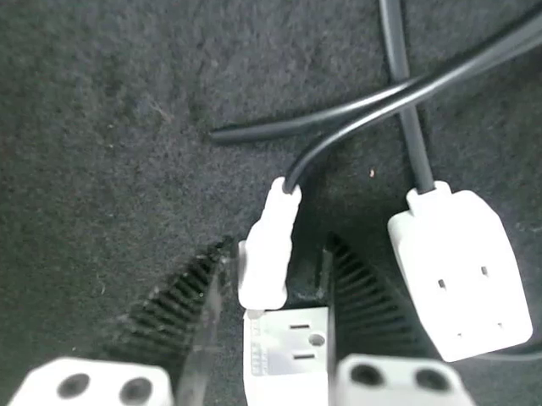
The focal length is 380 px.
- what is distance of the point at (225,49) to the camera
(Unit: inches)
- 4.1 inches
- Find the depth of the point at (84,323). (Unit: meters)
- 0.158 meters
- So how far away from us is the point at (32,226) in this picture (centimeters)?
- 13.7 centimeters
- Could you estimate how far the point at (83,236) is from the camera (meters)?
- 0.138 meters
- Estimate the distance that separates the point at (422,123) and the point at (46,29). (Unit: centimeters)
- 10.9 centimeters
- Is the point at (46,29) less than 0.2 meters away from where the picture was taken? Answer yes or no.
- Yes
